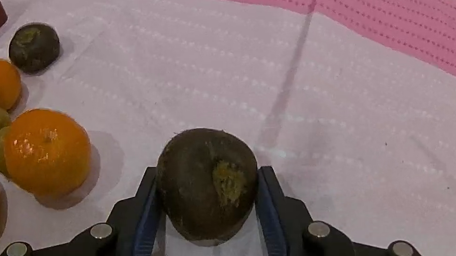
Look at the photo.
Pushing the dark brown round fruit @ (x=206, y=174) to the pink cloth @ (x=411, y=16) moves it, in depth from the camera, farther
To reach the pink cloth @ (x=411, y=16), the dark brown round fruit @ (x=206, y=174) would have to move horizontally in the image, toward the right.
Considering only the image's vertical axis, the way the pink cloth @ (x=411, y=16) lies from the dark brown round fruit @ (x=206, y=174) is up.
